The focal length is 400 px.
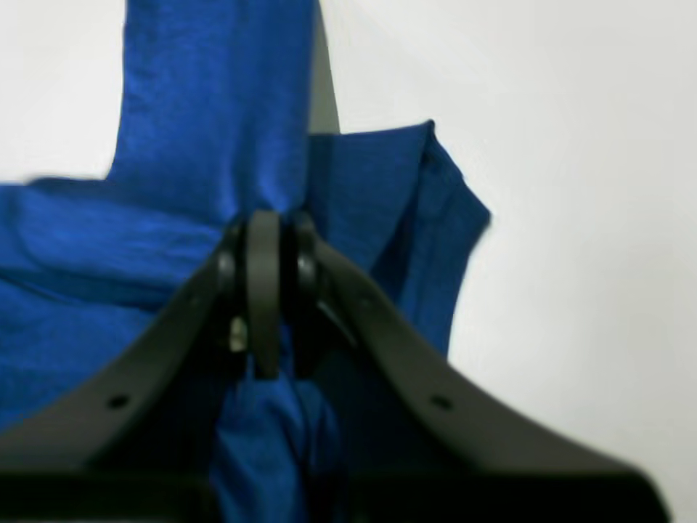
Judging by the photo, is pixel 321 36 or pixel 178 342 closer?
pixel 178 342

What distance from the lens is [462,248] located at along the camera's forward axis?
17.6cm

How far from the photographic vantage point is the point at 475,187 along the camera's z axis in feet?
0.593

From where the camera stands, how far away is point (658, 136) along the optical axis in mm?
169

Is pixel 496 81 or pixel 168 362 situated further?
pixel 496 81

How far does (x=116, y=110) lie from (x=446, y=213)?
0.774 feet

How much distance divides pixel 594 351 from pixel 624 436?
3.0cm

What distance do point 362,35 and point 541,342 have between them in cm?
17.3

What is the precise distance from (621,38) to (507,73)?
0.045 meters

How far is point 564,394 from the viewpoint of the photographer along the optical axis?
158 mm

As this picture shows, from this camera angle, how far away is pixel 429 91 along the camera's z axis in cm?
19.7

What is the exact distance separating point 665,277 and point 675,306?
0.011 m

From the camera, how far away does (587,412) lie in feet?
0.511

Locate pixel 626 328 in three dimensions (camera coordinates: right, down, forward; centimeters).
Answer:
(10.1, 2.5, 15.8)

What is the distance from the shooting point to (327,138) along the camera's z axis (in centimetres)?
20.1

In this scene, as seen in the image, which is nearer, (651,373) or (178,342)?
(178,342)

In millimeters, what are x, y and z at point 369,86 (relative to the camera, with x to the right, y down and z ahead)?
(10, -89, 205)

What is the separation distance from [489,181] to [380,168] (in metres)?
0.047

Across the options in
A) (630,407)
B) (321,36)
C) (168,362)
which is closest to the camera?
(168,362)

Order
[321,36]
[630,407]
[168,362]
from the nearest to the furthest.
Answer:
[168,362] < [630,407] < [321,36]

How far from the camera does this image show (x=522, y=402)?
16.1cm

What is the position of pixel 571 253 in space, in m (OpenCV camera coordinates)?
(0.087, -0.003, 0.167)

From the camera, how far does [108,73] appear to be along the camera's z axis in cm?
27.1
